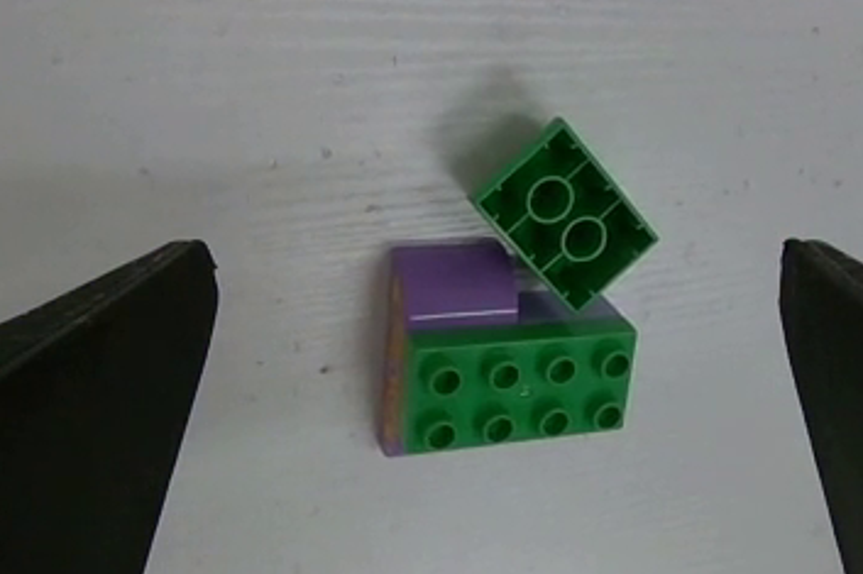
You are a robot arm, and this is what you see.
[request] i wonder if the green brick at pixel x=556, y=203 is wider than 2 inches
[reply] No.
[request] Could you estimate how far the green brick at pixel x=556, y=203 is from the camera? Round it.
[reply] Roughly 10 inches.
